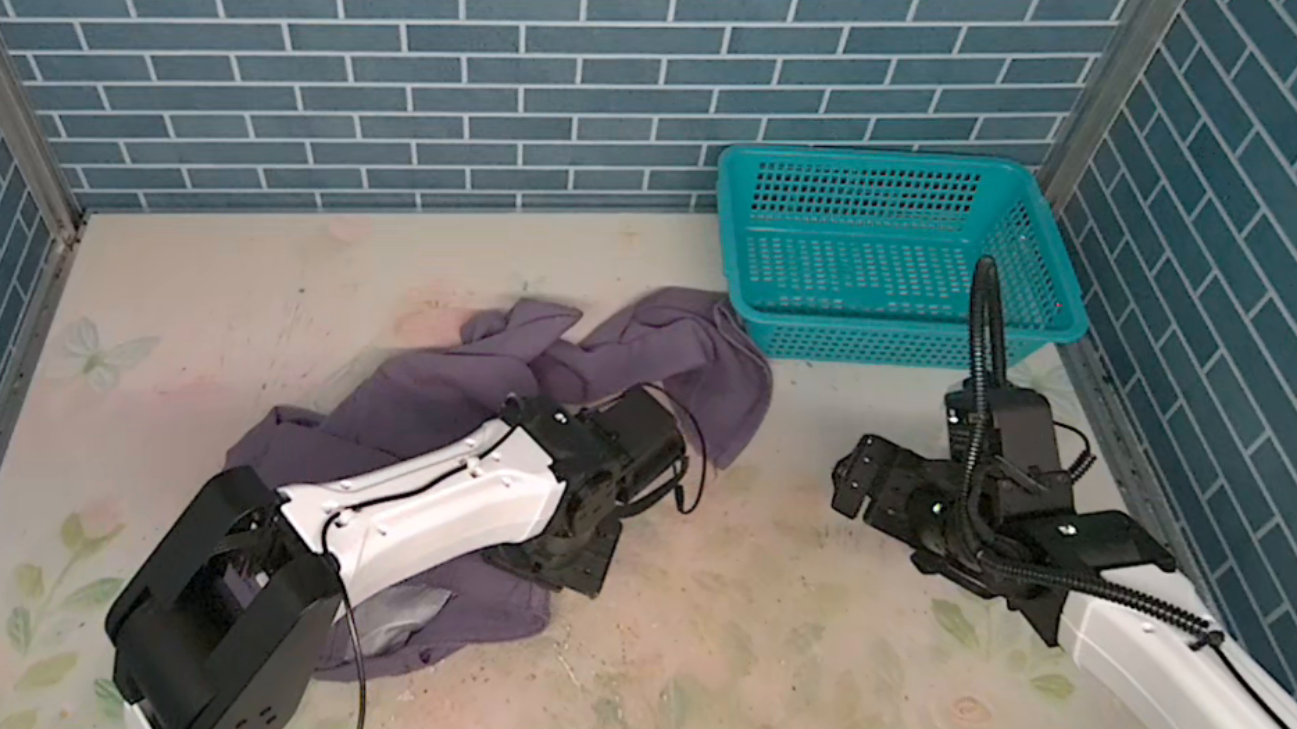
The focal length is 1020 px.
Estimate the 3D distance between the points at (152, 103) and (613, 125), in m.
0.518
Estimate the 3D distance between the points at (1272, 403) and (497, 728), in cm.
72.8
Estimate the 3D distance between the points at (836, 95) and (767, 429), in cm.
38.7
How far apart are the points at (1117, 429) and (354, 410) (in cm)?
81.4
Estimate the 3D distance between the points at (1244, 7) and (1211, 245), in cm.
22.0
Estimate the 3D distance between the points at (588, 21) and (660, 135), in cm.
18.1
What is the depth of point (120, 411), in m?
1.068
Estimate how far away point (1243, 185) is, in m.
0.929
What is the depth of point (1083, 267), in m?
1.188
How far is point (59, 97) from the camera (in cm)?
113.2
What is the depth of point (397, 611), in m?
0.897
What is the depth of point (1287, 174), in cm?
87.8
